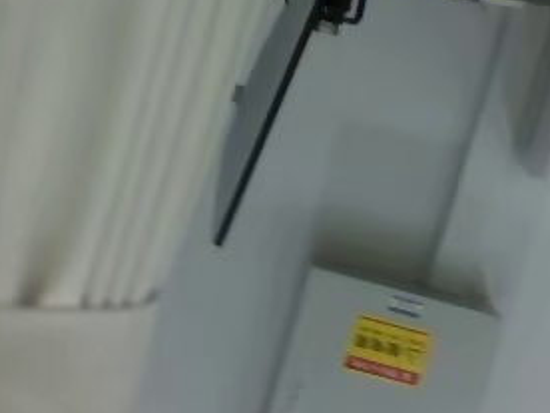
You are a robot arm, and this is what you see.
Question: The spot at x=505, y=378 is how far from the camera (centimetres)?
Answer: It's about 367.3 cm away.

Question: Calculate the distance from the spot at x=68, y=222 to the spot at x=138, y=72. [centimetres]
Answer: Estimated: 11.5 cm.

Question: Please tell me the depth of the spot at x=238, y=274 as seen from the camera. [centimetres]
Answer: The depth is 380.8 cm.

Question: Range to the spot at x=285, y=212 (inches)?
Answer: The depth is 148.6 in.

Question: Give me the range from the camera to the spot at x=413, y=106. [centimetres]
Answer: Around 369.8 cm.

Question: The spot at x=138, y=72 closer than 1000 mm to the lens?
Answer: Yes.

